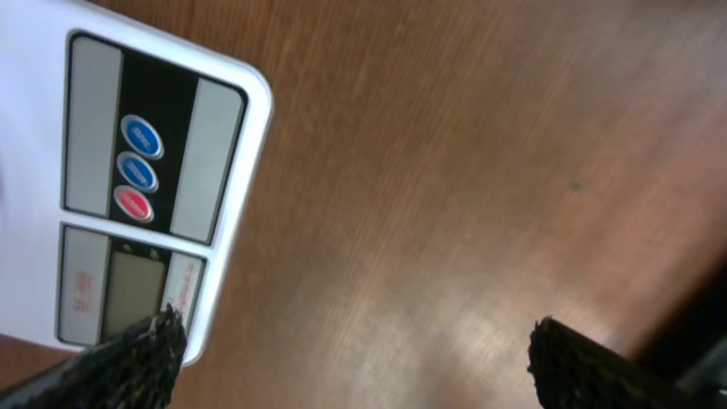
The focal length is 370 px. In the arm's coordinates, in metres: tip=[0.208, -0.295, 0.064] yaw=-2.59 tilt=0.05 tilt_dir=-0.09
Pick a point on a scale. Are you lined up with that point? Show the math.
Scale: at (134, 111)
Spot straight below the gripper: (370, 212)
Error right in the picture ≈ -0.081 m
Error up in the picture ≈ 0.048 m
Picture right, in the arm's axes = (cos(yaw), sin(yaw)) = (cos(-2.59), sin(-2.59)) = (-0.852, -0.524)
Picture up, in the arm's axes = (-sin(yaw), cos(yaw)) = (0.524, -0.852)
Move = error right * picture right + error up * picture up = -0.081 * (-0.852, -0.524) + 0.048 * (0.524, -0.852) = (0.094, 0.002) m
New position = tip + move = (0.208, -0.295) + (0.094, 0.002) = (0.302, -0.293) m
Distance to move = sqrt(0.094^2 + 0.002^2) = 0.094 m
Lined up (within 0.02 m)? 0.094 >= 0.02, so no
